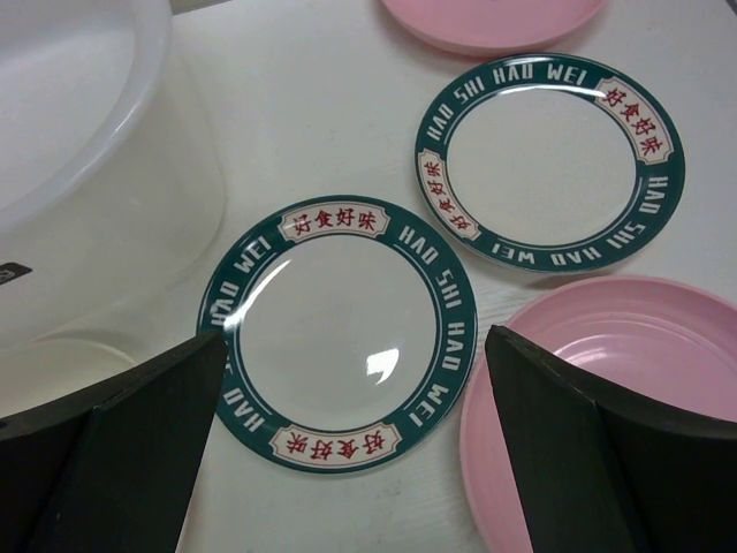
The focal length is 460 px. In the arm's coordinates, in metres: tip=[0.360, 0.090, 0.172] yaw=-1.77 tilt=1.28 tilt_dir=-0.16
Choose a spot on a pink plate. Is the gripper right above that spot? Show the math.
Pink plate: at (659, 336)
Going straight down, the gripper lands at: (392, 401)
Gap right in the image ≈ 0.167 m
Gap up in the image ≈ 0.036 m
Image right, in the arm's axes = (cos(yaw), sin(yaw)) = (cos(-1.77), sin(-1.77)) = (-0.198, -0.980)
Image up, in the arm's axes = (-sin(yaw), cos(yaw)) = (0.980, -0.198)
Move = gap right × image right + gap up × image up = 0.167 × (-0.198, -0.980) + 0.036 × (0.980, -0.198) = (0.002, -0.171) m
Target = tip + move = (0.360, 0.090) + (0.002, -0.171) = (0.362, -0.081) m
Length of the move = √(0.002² + (-0.171)²) = 0.171 m
Lined up (within 0.02 m)? 0.171 ≥ 0.02, so no
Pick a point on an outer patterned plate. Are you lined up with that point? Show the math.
Outer patterned plate: at (341, 305)
Going straight down, the gripper lands at: (392, 401)
Gap right in the image ≈ -0.032 m
Gap up in the image ≈ 0.062 m
Image right, in the arm's axes = (cos(yaw), sin(yaw)) = (cos(-1.77), sin(-1.77)) = (-0.198, -0.980)
Image up, in the arm's axes = (-sin(yaw), cos(yaw)) = (0.980, -0.198)
Move = gap right × image right + gap up × image up = -0.032 × (-0.198, -0.980) + 0.062 × (0.980, -0.198) = (0.067, 0.019) m
Target = tip + move = (0.360, 0.090) + (0.067, 0.019) = (0.427, 0.109) m
Length of the move = √(0.067² + 0.019²) = 0.070 m
Lined up (within 0.02 m)? 0.070 ≥ 0.02, so no
